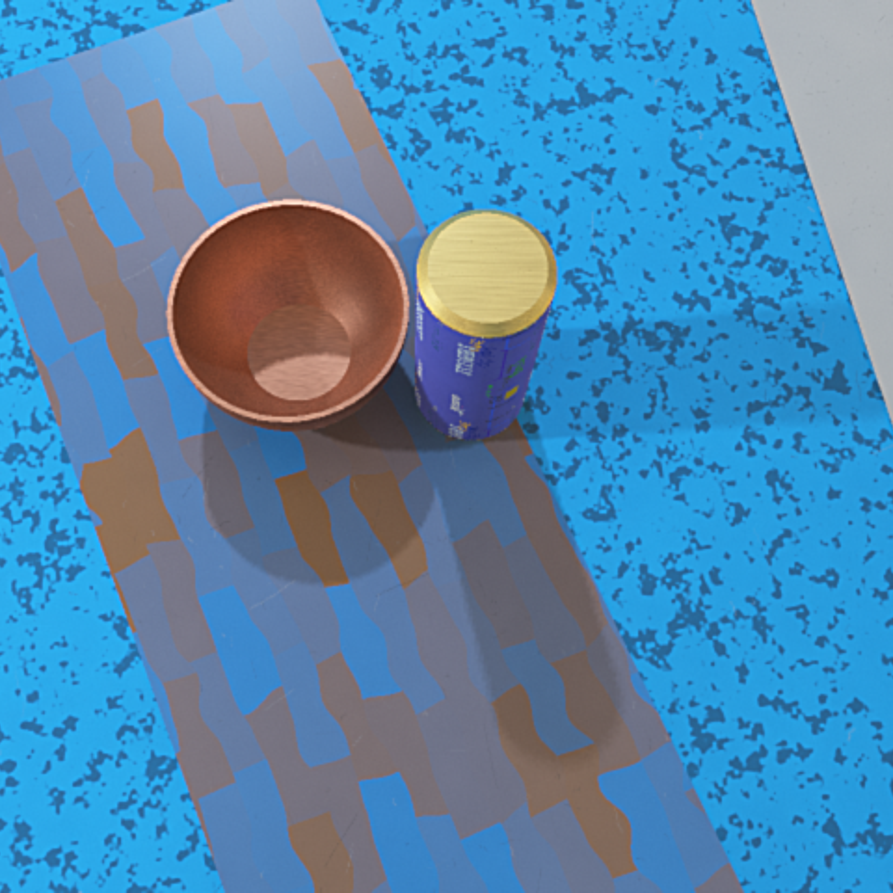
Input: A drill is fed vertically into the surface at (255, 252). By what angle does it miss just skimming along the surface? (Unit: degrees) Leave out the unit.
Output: 26
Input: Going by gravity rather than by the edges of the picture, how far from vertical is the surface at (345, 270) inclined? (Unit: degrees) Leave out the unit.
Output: 34
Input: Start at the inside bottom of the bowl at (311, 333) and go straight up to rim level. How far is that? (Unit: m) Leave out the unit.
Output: 0.05
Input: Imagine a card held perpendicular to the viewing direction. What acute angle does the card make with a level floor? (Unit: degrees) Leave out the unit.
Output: 17
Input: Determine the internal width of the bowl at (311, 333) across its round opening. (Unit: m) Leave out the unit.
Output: 0.10
